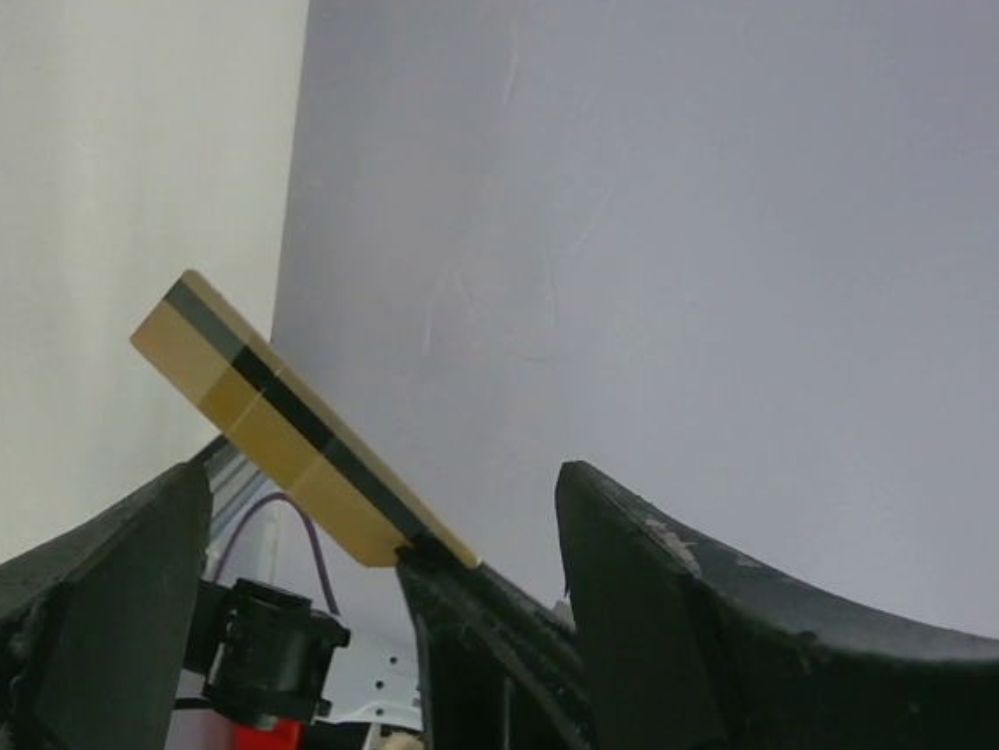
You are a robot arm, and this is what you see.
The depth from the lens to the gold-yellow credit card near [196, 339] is 0.157 metres.
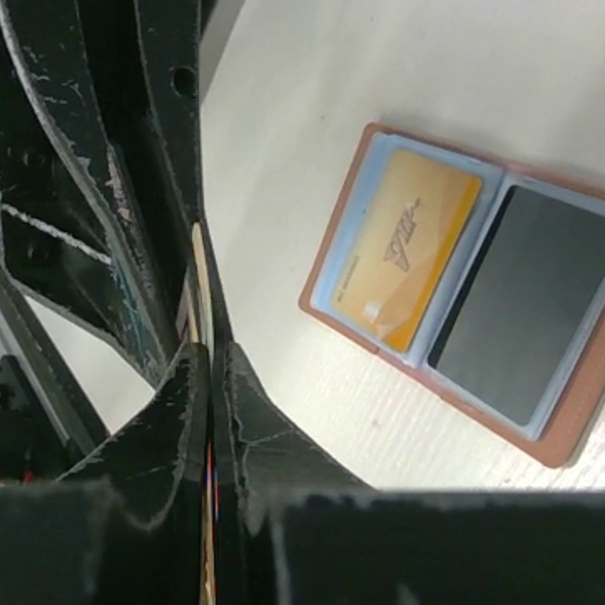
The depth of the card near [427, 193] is 0.334 metres.
